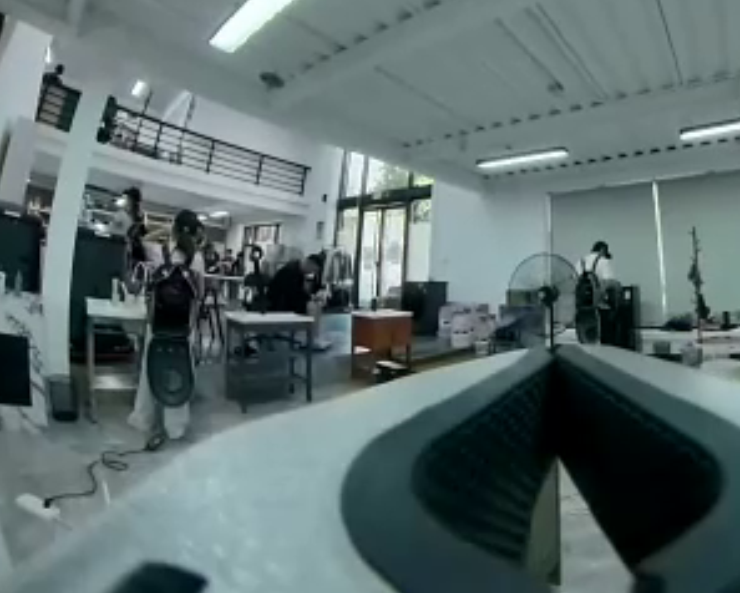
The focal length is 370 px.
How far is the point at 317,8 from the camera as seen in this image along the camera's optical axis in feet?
7.321

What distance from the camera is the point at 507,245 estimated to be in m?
5.177

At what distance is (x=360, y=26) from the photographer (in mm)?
2356

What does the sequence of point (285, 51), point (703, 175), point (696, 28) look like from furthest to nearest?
point (703, 175)
point (285, 51)
point (696, 28)

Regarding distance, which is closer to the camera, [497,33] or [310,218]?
[497,33]

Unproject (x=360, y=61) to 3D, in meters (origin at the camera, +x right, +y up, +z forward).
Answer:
(-0.191, 1.685, 2.533)

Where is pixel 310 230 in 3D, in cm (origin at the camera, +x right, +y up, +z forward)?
(-101.8, 106.3, 665.4)

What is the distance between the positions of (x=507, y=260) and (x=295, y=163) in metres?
3.944

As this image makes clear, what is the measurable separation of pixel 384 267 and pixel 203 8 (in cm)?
432.3

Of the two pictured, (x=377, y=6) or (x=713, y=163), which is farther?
(x=713, y=163)

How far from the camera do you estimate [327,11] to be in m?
2.242

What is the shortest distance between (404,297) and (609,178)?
144.15 inches

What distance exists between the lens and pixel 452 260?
582.4 cm

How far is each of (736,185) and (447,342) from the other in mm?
4666

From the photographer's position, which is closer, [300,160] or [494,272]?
[494,272]

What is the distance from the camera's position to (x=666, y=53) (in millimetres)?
1777

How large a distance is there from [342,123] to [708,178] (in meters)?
4.835

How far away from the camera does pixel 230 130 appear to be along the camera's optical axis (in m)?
6.319

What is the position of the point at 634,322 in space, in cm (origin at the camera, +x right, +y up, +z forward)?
(324.8, -54.4, 414.3)

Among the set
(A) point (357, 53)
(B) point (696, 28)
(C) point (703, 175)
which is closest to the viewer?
(B) point (696, 28)

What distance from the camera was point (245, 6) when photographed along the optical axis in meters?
1.850

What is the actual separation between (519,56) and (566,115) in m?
1.168

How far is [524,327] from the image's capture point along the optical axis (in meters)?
4.910
